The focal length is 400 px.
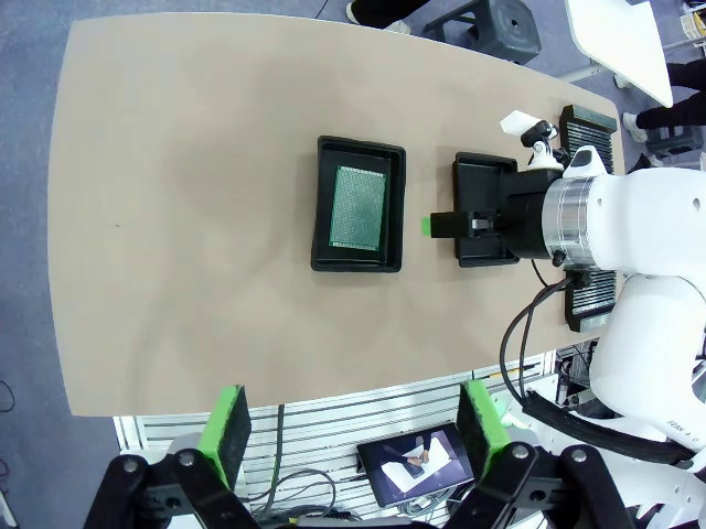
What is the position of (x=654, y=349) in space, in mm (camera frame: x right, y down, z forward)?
(238, 63, 246)

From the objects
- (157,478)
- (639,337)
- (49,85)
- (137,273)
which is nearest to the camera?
(157,478)

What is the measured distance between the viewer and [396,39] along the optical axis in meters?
0.589

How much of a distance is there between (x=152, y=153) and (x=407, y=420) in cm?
70.7

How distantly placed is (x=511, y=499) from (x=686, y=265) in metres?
0.258

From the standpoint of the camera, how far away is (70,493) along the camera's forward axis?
115.9 cm

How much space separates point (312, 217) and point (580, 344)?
189.5 cm

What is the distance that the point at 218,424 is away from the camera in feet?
0.416

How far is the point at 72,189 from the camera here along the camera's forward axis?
0.441 m

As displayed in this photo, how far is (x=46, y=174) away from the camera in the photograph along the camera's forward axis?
1078 millimetres

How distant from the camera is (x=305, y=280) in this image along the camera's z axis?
1.880 ft

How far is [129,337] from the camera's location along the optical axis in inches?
19.26

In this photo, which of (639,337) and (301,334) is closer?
(639,337)

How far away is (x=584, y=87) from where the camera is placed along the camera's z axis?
6.639 feet

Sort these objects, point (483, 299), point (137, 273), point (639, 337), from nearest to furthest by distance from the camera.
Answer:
point (639, 337) → point (137, 273) → point (483, 299)

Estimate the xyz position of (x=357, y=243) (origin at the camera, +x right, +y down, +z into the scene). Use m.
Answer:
(0.007, -0.041, 0.595)

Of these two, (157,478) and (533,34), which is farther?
(533,34)

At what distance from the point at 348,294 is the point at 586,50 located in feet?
2.837

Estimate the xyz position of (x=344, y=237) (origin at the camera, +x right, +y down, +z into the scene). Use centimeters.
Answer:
(-1.3, -4.8, 58.7)

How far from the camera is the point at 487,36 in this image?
1284 mm

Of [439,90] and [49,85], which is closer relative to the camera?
[439,90]

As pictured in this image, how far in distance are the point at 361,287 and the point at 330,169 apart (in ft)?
0.601

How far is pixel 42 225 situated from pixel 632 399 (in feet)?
5.207
